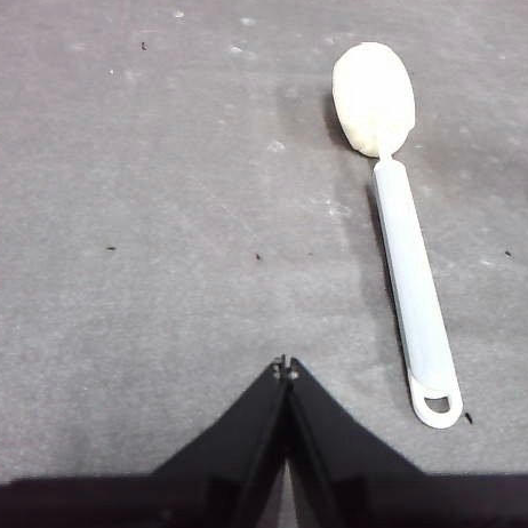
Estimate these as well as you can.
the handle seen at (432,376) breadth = 1.9 cm
